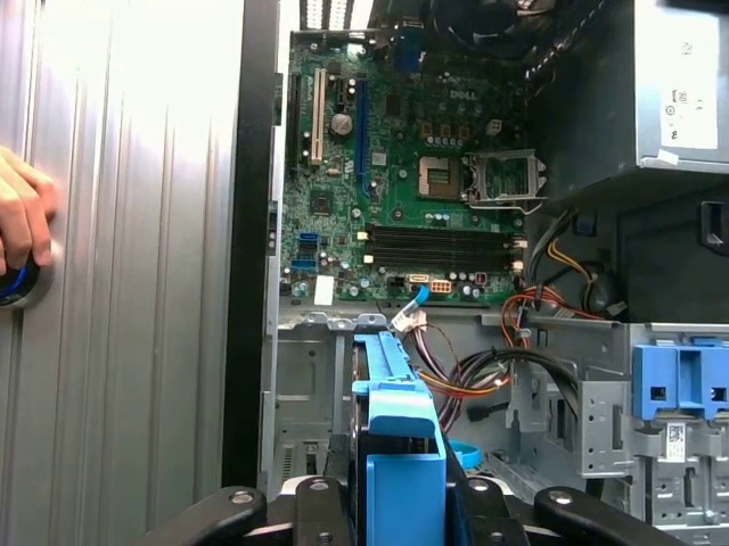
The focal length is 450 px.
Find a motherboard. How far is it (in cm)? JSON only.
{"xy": [385, 142], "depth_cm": 42.2}
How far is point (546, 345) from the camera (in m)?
0.389
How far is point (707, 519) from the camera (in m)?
0.289
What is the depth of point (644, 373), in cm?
27.8
